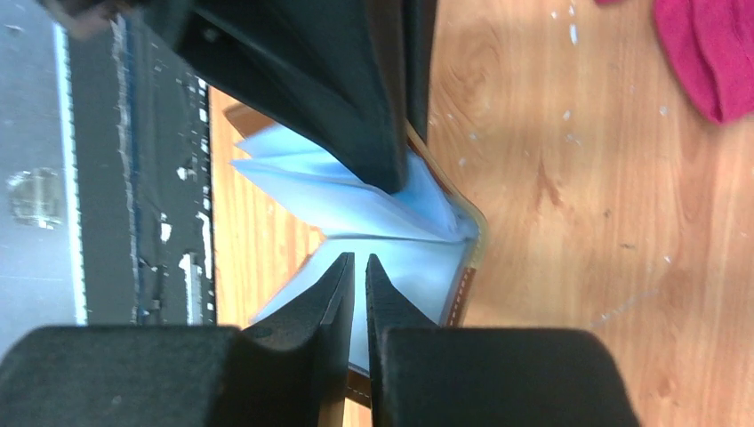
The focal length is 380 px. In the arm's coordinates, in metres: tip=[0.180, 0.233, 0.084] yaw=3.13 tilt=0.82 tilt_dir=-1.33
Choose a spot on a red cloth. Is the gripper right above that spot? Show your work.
Red cloth: pixel (705, 27)
Where the gripper would land: (396, 236)
Error right in the picture ≈ 0.136 m
Error up in the picture ≈ 0.097 m
Picture right, in the arm's axes = (cos(yaw), sin(yaw)) = (cos(3.13), sin(3.13)) = (-1.000, 0.012)
Picture up, in the arm's axes = (-sin(yaw), cos(yaw)) = (-0.012, -1.000)
Move = error right * picture right + error up * picture up = 0.136 * (-1.000, 0.012) + 0.097 * (-0.012, -1.000) = (-0.137, -0.095) m
Goal = tip + move = (0.180, 0.233) + (-0.137, -0.095) = (0.043, 0.138) m
Distance to move = sqrt((-0.137)^2 + (-0.095)^2) = 0.167 m
Lined up (within 0.02 m)? 0.167 >= 0.02, so no
